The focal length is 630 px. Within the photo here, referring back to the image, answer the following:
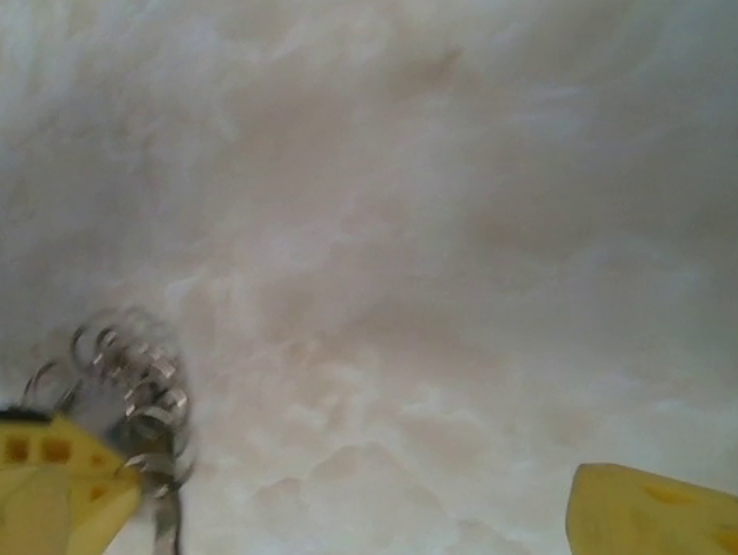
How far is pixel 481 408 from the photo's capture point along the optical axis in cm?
15.4

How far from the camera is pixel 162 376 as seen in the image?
228 millimetres

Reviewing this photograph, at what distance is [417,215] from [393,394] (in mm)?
48

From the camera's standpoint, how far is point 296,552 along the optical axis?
0.184 meters

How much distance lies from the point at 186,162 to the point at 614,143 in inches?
5.99

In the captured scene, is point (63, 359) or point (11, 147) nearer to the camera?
point (63, 359)

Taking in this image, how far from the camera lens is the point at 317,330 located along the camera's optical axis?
0.186 metres

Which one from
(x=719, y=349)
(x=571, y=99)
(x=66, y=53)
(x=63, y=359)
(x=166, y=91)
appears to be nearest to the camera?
(x=719, y=349)

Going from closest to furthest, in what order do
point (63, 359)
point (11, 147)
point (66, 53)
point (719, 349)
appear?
point (719, 349) < point (63, 359) < point (66, 53) < point (11, 147)

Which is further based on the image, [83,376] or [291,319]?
[83,376]

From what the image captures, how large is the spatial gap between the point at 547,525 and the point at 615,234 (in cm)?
6.5

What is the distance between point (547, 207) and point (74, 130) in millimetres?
232

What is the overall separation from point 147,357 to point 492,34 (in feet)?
0.543

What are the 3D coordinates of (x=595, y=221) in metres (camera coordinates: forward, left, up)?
(0.141, -0.049, 0.012)

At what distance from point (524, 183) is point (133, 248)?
0.163 metres

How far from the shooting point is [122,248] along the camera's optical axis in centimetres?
25.1

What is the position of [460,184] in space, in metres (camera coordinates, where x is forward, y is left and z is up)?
(0.162, -0.023, 0.024)

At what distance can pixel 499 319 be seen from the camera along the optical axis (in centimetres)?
15.3

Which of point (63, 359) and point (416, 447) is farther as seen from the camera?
point (63, 359)

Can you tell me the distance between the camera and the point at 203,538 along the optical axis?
208 millimetres

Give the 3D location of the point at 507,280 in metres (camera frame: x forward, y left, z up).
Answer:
(0.152, -0.032, -0.001)

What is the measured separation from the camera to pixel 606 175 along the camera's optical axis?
0.141 metres

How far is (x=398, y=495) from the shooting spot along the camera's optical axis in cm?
16.5
